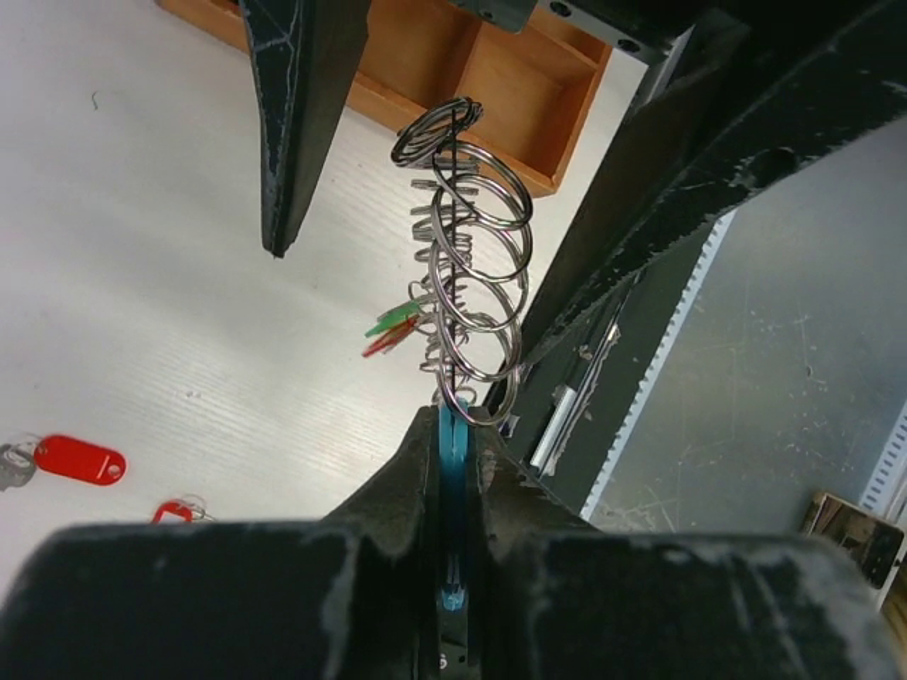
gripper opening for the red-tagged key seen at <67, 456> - 2 cm
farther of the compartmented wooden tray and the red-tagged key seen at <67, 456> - the compartmented wooden tray
